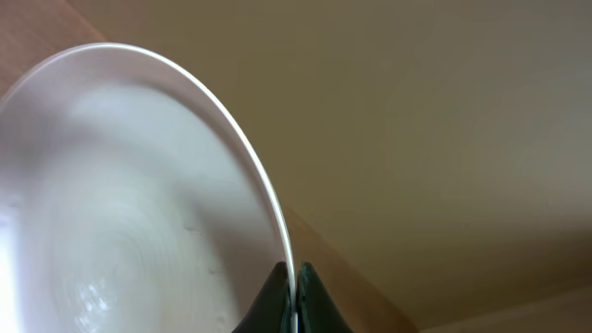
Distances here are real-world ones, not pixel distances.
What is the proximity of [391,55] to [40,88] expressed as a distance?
45.3cm

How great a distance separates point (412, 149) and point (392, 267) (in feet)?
1.147

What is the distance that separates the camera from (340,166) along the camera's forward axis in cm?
60.1

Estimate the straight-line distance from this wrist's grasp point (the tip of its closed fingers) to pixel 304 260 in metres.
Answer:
0.555

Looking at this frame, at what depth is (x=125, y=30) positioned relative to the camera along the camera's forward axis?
495mm

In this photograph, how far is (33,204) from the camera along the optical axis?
5.67 inches

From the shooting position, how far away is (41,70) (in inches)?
4.82

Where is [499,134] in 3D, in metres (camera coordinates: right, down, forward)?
(0.361, -0.054, 0.520)

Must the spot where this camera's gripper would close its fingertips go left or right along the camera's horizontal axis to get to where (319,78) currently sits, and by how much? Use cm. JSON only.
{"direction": "right", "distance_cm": 4.4}

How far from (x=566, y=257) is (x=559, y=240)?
0.202 feet

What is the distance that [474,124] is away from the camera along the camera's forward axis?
0.515 metres

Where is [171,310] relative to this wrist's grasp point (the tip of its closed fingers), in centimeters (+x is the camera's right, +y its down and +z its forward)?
(-5.1, 2.6, 3.0)

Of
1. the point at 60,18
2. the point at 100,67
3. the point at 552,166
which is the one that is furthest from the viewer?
the point at 552,166

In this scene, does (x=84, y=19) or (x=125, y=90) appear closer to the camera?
(x=125, y=90)

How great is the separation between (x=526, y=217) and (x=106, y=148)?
755 millimetres

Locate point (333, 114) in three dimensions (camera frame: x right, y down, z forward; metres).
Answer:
(0.072, -0.092, 0.540)

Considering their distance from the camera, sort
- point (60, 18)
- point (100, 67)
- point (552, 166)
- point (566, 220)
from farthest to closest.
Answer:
point (566, 220), point (552, 166), point (60, 18), point (100, 67)

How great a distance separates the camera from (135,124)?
0.124 meters

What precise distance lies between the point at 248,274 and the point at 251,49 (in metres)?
0.445

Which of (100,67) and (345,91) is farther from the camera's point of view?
(345,91)

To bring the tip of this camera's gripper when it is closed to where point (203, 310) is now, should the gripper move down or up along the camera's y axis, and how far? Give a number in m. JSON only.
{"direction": "down", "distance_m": 0.024}

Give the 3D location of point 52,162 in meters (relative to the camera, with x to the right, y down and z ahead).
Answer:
(-0.113, -0.001, 0.139)

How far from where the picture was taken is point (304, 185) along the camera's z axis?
2.100ft

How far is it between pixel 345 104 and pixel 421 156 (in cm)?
18.1

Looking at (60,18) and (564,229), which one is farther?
(564,229)

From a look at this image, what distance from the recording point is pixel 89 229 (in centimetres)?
13.8

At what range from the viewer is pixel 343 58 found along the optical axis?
1.579 feet
